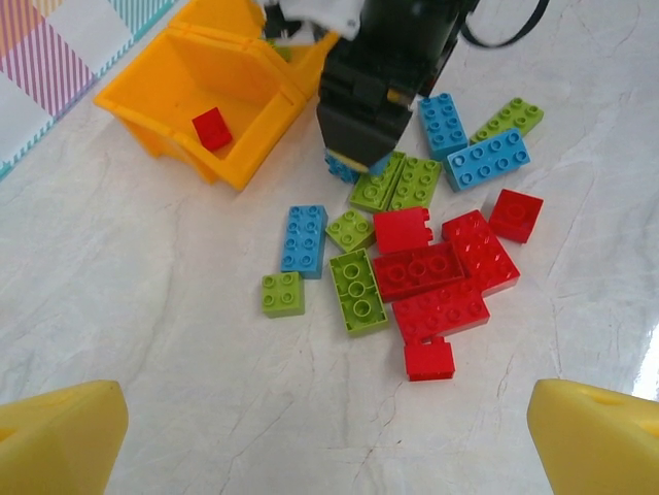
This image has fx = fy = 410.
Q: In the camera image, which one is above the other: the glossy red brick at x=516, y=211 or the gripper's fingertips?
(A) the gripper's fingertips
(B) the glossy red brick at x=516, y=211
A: (B) the glossy red brick at x=516, y=211
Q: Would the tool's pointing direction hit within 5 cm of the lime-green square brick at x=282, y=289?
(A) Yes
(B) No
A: (B) No
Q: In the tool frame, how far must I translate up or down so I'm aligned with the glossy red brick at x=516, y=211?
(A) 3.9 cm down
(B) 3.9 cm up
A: (A) 3.9 cm down
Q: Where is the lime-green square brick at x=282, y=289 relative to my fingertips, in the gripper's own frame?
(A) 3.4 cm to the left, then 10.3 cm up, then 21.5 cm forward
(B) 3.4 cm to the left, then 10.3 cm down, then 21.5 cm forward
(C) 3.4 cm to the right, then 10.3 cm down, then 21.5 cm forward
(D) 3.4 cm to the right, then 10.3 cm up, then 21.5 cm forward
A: (B) 3.4 cm to the left, then 10.3 cm down, then 21.5 cm forward
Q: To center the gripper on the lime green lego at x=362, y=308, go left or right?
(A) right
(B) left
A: (A) right
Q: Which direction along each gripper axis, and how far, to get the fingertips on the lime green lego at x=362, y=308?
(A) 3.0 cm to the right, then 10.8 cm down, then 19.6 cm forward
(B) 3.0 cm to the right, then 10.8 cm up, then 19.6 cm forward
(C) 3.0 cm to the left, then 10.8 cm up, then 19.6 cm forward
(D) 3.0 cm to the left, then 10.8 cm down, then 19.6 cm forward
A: (A) 3.0 cm to the right, then 10.8 cm down, then 19.6 cm forward
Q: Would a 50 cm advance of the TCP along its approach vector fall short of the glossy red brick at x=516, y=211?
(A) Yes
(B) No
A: (B) No
